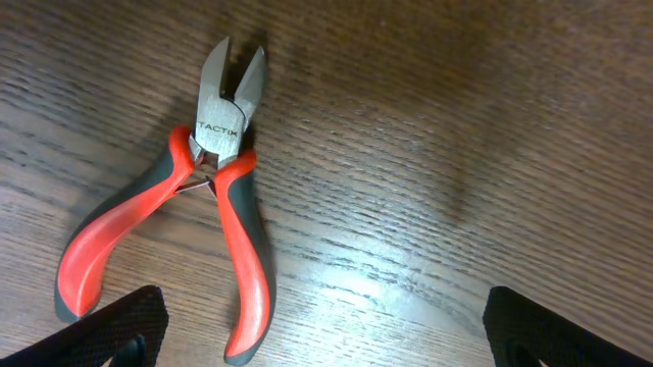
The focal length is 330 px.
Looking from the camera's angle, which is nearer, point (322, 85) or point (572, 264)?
point (322, 85)

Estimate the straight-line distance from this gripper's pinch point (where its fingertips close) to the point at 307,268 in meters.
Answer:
0.02

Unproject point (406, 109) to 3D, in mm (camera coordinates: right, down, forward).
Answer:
(24, -21, 96)

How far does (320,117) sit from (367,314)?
78 mm

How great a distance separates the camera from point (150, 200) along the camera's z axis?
3.73 inches

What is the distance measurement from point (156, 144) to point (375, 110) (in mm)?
66

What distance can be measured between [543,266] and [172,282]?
135 millimetres

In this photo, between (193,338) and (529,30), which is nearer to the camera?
(529,30)

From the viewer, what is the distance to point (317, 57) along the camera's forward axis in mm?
90

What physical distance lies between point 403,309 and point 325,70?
0.09 meters

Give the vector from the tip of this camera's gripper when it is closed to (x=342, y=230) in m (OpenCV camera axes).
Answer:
(0.007, -0.018, 0.017)

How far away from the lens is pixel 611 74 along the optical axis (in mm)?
93

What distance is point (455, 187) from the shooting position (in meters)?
0.11

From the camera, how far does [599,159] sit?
10.3cm

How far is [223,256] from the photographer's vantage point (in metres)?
0.12

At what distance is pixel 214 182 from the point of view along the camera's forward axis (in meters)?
0.09

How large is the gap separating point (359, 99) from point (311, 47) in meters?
0.02

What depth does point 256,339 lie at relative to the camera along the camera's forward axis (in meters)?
0.12

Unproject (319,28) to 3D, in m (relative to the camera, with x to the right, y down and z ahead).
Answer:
(-0.001, -0.041, 0.088)

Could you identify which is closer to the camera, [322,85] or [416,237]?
[322,85]

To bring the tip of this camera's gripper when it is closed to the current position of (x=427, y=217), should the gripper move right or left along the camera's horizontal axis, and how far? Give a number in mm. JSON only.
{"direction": "right", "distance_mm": 35}

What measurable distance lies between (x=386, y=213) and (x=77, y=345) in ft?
0.28

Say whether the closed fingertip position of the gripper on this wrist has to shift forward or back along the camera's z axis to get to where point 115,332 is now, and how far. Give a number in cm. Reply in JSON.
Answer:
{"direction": "back", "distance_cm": 2.1}

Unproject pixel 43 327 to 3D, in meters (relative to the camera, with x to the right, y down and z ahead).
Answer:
(-0.110, 0.057, 0.128)

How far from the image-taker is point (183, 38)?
8.8 cm
